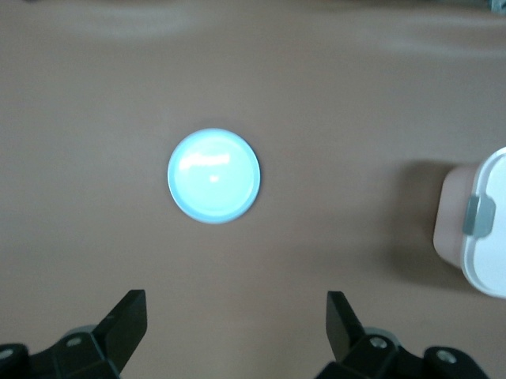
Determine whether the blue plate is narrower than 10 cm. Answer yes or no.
No.

